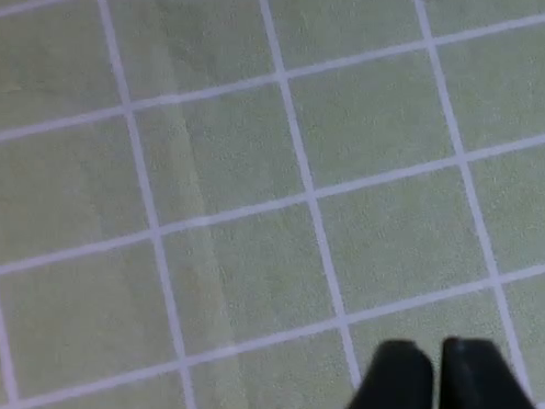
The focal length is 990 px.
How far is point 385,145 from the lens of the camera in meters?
0.30

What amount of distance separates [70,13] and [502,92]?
0.448ft

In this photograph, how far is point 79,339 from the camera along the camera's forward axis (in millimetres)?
300

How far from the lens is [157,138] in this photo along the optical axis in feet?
1.01

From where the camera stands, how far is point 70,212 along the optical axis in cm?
30.7

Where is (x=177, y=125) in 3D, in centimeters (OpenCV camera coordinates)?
(-2.9, -2.4, 30.9)

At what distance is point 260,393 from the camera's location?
29.3 centimetres

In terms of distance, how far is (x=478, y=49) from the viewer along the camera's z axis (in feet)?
1.01

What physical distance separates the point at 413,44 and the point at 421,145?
33 millimetres

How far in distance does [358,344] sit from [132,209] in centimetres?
7.9

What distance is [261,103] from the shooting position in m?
0.31

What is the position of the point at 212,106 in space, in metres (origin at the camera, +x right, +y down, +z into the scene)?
(-0.018, -0.030, 0.310)

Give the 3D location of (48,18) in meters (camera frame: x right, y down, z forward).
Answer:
(-0.068, -0.058, 0.318)

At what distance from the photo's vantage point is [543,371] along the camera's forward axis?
0.29 m

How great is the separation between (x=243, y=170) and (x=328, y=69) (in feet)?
0.14

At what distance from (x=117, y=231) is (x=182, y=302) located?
0.03 meters

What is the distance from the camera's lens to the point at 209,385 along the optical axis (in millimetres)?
295

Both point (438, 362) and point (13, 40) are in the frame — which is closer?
point (438, 362)
